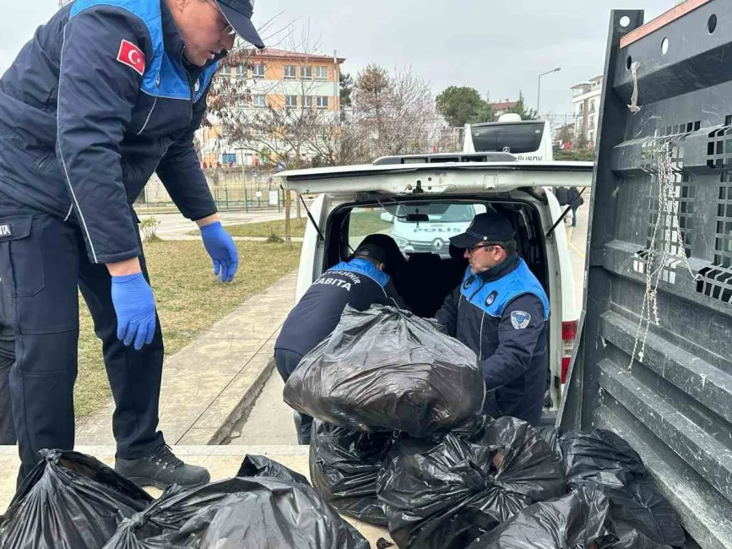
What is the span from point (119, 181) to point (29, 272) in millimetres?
488

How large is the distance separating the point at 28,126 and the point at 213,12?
29.3 inches

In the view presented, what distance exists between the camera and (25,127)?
2.12 metres

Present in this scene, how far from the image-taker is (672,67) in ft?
5.42

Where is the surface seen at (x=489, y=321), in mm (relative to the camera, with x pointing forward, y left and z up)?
(3180, -635, -241)

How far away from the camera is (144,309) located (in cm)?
220

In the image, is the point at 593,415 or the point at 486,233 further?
the point at 486,233

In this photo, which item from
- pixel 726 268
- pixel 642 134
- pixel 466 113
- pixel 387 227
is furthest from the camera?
pixel 466 113

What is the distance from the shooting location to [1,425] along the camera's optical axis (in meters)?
3.34

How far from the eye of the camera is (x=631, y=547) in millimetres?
1613

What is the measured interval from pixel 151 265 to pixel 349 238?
27.2 feet

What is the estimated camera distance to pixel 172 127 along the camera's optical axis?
2304 mm

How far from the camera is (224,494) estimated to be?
1.49 meters

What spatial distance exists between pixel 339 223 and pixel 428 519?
2.49 m

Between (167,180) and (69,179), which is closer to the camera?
(69,179)

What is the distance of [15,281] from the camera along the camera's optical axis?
2.16 m

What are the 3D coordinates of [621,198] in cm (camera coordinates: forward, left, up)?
(205, -85, 25)

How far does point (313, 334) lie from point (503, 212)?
1.60 m

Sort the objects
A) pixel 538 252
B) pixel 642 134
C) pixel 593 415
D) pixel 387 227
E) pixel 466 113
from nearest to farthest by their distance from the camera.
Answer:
1. pixel 642 134
2. pixel 593 415
3. pixel 538 252
4. pixel 387 227
5. pixel 466 113

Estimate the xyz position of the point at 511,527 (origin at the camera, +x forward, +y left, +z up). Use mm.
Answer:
(1570, -369, -643)

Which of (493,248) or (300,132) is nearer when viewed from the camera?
(493,248)

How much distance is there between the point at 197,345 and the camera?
655 cm

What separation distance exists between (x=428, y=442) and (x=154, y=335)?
122 cm
